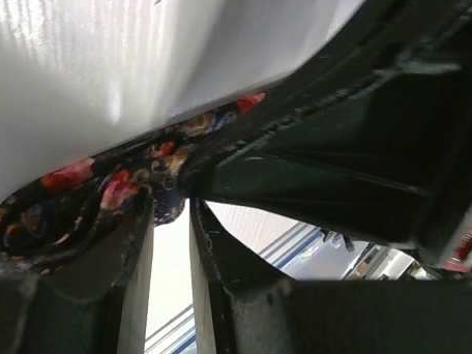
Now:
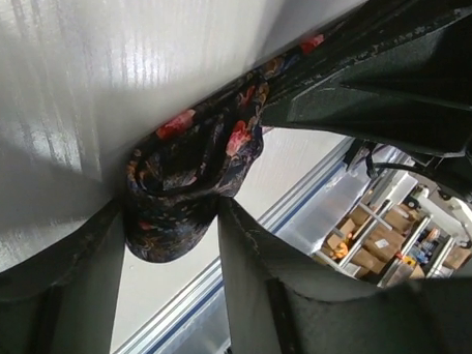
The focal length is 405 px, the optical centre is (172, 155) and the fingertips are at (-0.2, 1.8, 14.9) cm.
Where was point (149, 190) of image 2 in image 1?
[10, 247]
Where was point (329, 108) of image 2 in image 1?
[260, 181]
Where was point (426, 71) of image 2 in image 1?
[360, 144]
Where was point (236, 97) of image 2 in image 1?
[146, 149]
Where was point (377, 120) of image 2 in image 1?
[315, 200]
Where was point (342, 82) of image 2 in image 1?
[268, 151]
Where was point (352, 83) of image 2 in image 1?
[280, 153]
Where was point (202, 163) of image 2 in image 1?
[78, 217]
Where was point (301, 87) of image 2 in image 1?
[224, 154]
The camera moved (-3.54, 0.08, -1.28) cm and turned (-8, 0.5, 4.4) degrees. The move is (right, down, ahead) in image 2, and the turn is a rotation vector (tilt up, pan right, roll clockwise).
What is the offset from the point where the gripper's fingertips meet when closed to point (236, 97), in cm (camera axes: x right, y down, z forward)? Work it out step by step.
Match in image 1: (146, 149)
Lens distortion: small
Without the rotation = (146, 149) rotated by (8, -0.5, -4.4) degrees = (140, 94)
Shift in x = 140 − 236 = -96 px
Pixels from centre = 140 − 172 = -32 px
Depth = (focal length × move right − pixels from centre × move ahead) ÷ shift = (405 × (-3.54) − (-32) × (-1.28)) ÷ (-96) = (-1433.7 − 40.96) ÷ (-96) = -1474.66 ÷ (-96) = 15.4 cm
Right of the camera = (x − centre x) × depth ÷ focal length = (236 − 172) × 15.4 ÷ 405 = 2.4 cm
Down from the camera = (y − centre y) × depth ÷ focal length = (97 − 155) × 15.4 ÷ 405 = -2.2 cm
Offset = (right, down, depth) − fingertips = (2.4, -2.2, 15.4) − (-0.2, 1.8, 14.9) = (2.6, -4.0, 0.5) cm
Between the fingers? no
